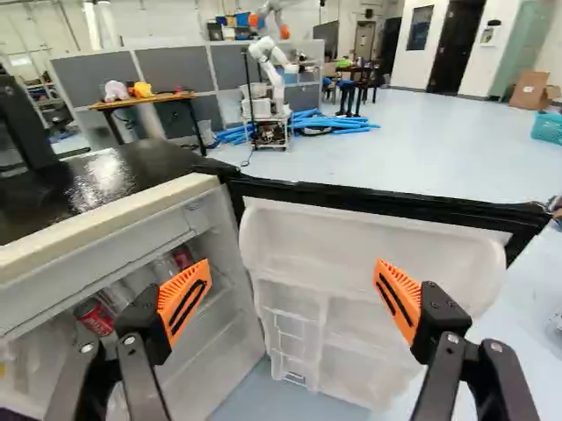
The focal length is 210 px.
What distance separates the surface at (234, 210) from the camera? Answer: 0.394 m.
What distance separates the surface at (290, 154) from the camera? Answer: 2.601 m.
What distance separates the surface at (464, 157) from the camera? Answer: 2.338 m.
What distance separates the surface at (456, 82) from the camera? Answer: 5.340 m.
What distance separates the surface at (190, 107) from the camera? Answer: 2.500 m.
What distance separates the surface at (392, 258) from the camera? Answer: 0.345 m.
